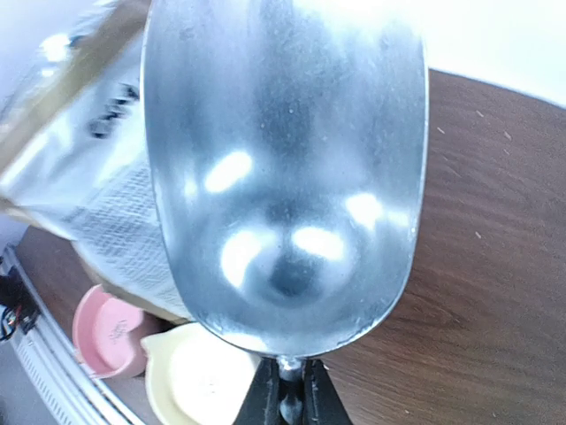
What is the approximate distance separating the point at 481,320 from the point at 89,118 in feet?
1.28

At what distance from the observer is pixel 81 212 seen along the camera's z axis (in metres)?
0.16

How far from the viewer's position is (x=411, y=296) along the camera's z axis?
30.0 cm

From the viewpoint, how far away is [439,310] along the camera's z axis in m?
0.28

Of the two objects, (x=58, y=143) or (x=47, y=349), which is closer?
(x=58, y=143)

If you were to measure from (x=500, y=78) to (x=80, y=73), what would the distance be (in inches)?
24.60

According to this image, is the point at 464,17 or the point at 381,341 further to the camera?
the point at 464,17

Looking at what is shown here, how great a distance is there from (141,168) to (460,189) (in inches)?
14.22

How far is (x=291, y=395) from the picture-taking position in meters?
0.07

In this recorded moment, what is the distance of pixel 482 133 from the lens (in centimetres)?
38.0

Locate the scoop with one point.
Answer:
(283, 168)

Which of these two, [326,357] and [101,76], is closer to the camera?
[101,76]

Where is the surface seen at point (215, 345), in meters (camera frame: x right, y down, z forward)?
(-0.077, 0.145, 0.294)

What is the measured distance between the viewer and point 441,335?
270 millimetres

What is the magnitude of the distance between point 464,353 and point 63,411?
56.3 cm

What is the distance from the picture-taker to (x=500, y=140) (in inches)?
14.41

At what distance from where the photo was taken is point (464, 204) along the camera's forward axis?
0.33 metres

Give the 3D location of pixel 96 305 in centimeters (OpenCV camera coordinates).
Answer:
(-26.4, 13.1, 34.5)
